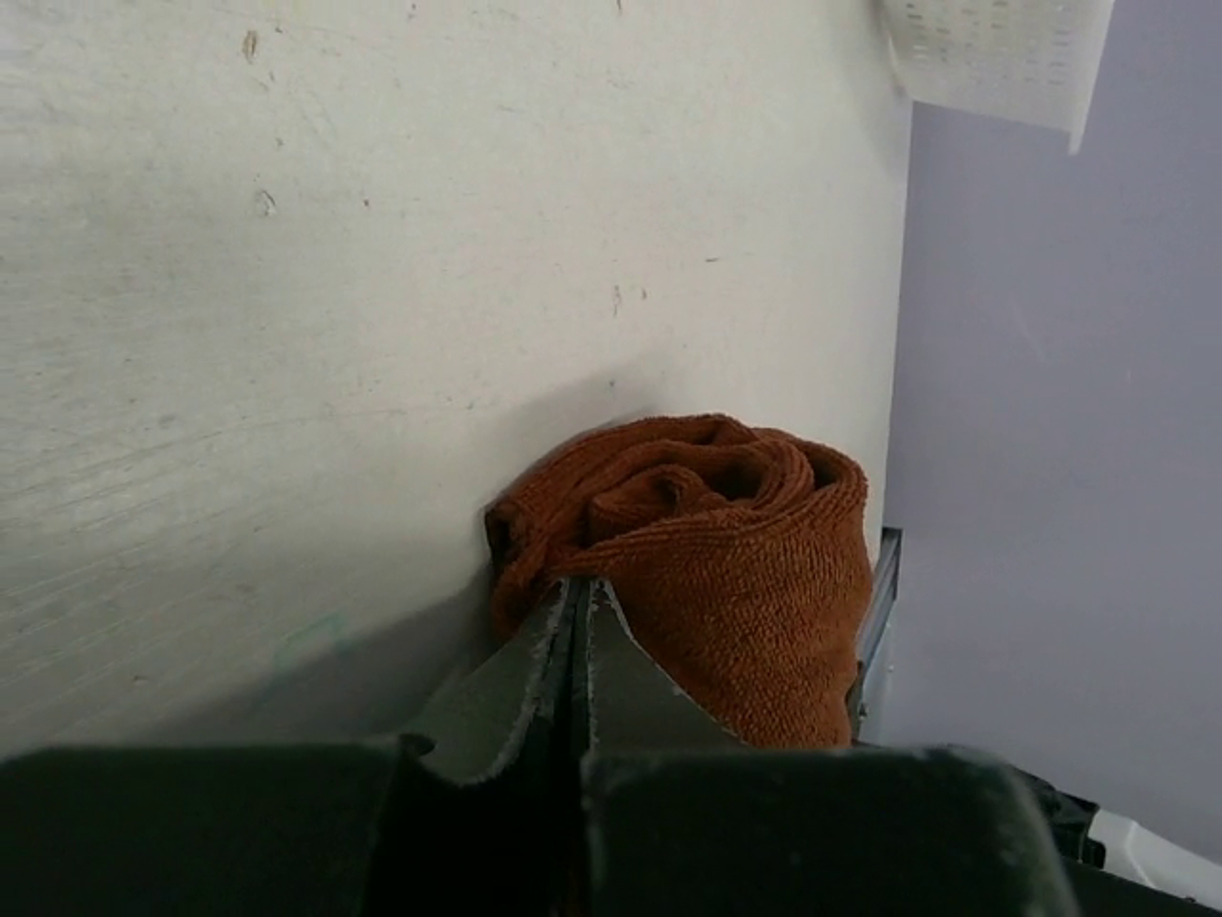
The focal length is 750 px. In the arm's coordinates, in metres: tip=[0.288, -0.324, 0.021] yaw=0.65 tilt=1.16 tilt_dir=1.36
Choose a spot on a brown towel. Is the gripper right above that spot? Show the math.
Brown towel: at (718, 524)
Going straight down, the gripper lands at: (582, 587)
Error right in the image ≈ 0.006 m
Error up in the image ≈ 0.015 m
Image right, in the arm's axes = (cos(yaw), sin(yaw)) = (cos(0.65), sin(0.65)) = (0.796, 0.605)
Image up, in the arm's axes = (-sin(yaw), cos(yaw)) = (-0.605, 0.796)
Move = error right · image right + error up · image up = 0.006 · (0.796, 0.605) + 0.015 · (-0.605, 0.796) = (-0.004, 0.016) m
Target = tip + move = (0.288, -0.324) + (-0.004, 0.016) = (0.284, -0.308) m
Distance to move = √((-0.004)² + 0.016²) = 0.016 m
Lined up (within 0.02 m)? 0.016 < 0.02, so yes
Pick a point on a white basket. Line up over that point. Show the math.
White basket: at (1007, 58)
Going straight down, the gripper lands at: (582, 587)
Error right in the image ≈ 0.337 m
Error up in the image ≈ 0.184 m
Image right, in the arm's axes = (cos(yaw), sin(yaw)) = (cos(0.65), sin(0.65)) = (0.796, 0.605)
Image up, in the arm's axes = (-sin(yaw), cos(yaw)) = (-0.605, 0.796)
Move = error right · image right + error up · image up = 0.337 · (0.796, 0.605) + 0.184 · (-0.605, 0.796) = (0.157, 0.350) m
Target = tip + move = (0.288, -0.324) + (0.157, 0.350) = (0.445, 0.026) m
Distance to move = √(0.157² + 0.350²) = 0.384 m
Lined up before moving (within 0.02 m)? 0.384 ≥ 0.02, so no
